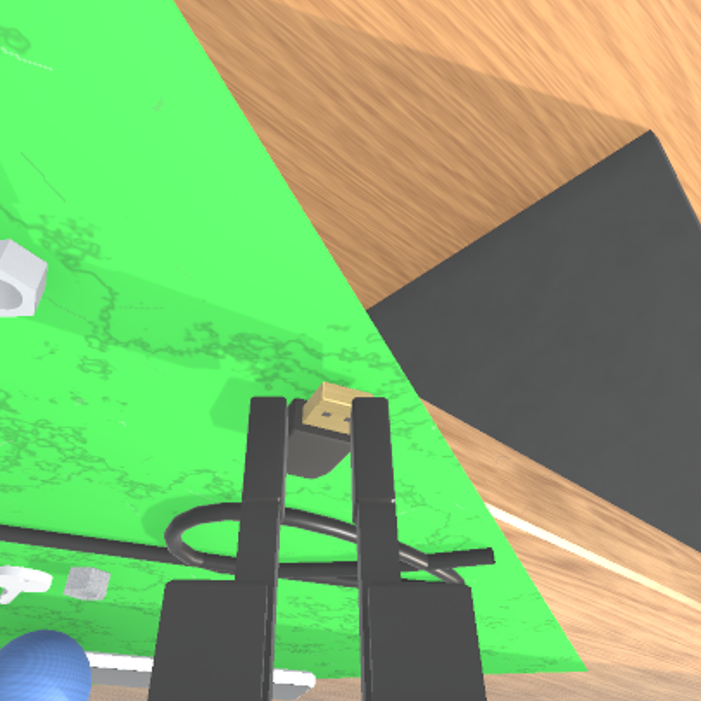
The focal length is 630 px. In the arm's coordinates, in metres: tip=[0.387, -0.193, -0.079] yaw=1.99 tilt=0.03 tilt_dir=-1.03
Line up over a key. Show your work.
Key: at (19, 581)
Where the gripper would land: (319, 404)
Gap right in the picture ≈ -0.125 m
Gap up in the picture ≈ -0.159 m
Picture right, in the arm's axes = (cos(yaw), sin(yaw)) = (cos(1.99), sin(1.99)) = (-0.407, 0.913)
Picture up, in the arm's axes = (-sin(yaw), cos(yaw)) = (-0.913, -0.407)
Move = gap right · picture right + gap up · picture up = -0.125 · (-0.407, 0.913) + (-0.159) · (-0.913, -0.407) = (0.196, -0.049) m
New position = tip + move = (0.387, -0.193) + (0.196, -0.049) = (0.583, -0.242) m
Length of the move = √(0.196² + (-0.049)²) = 0.202 m
Lined up before moving (within 0.02 m)? 0.202 ≥ 0.02, so no
